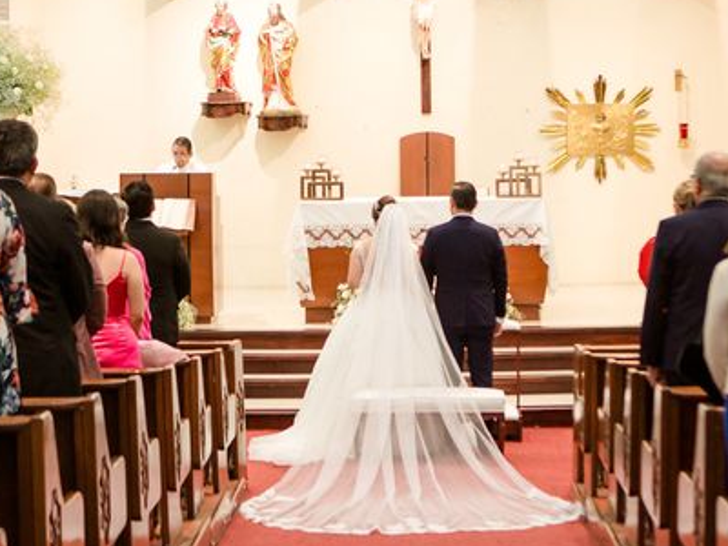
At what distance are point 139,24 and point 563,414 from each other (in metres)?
6.74

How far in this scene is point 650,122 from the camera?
1299 centimetres

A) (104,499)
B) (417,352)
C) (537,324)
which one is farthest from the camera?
(537,324)

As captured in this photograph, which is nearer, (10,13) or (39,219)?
(39,219)

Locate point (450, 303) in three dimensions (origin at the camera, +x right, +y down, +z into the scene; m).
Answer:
(0.47, 0.16, 7.01)

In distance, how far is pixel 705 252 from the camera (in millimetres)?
4240

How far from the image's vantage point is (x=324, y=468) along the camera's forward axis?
595cm

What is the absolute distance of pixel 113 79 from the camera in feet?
42.1

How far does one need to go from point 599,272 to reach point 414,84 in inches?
106

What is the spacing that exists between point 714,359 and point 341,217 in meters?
6.28

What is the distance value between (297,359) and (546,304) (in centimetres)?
300

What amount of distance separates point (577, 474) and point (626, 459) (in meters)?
1.48

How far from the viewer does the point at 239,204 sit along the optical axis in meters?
13.2

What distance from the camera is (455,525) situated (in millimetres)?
5433

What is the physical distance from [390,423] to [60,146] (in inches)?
284

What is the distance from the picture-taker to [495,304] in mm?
7198

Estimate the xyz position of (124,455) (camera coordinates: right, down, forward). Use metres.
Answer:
(-0.74, 0.56, 4.03)

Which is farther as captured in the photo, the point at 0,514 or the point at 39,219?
the point at 39,219

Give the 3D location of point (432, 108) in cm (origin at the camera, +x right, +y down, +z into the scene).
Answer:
(70, -168, 1323)

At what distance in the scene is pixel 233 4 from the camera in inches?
514

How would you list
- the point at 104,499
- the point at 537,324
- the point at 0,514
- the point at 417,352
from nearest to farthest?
the point at 0,514
the point at 104,499
the point at 417,352
the point at 537,324

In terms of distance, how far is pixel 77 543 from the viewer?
11.3ft

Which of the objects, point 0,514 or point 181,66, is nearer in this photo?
point 0,514
